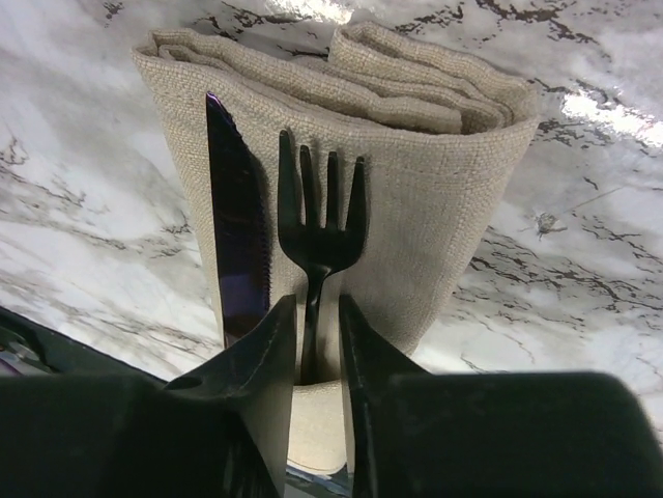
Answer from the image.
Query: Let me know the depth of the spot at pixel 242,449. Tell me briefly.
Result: In this image, the depth of the spot at pixel 242,449 is roughly 7 centimeters.
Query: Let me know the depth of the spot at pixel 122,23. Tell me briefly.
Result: In this image, the depth of the spot at pixel 122,23 is roughly 11 centimeters.
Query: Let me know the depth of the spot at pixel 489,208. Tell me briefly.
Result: In this image, the depth of the spot at pixel 489,208 is roughly 9 centimeters.
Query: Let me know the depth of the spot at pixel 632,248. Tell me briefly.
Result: In this image, the depth of the spot at pixel 632,248 is roughly 11 centimeters.
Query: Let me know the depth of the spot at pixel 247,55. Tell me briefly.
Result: In this image, the depth of the spot at pixel 247,55 is roughly 10 centimeters.
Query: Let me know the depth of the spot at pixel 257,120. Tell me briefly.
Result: In this image, the depth of the spot at pixel 257,120 is roughly 10 centimeters.
